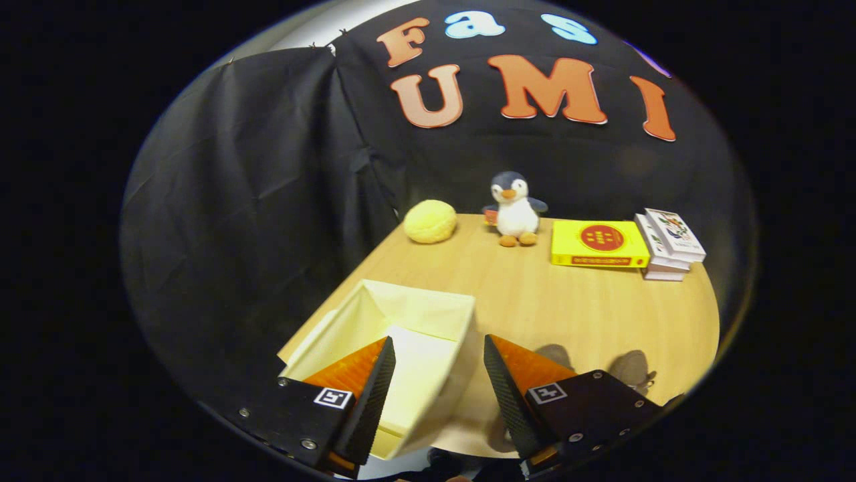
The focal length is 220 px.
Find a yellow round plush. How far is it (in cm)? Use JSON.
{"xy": [429, 219], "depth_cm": 64.2}
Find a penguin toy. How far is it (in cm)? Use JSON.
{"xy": [518, 208], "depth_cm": 56.5}
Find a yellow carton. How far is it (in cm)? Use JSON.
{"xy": [592, 243], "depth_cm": 45.0}
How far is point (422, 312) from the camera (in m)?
0.321
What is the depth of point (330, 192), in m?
0.920
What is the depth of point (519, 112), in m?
0.545
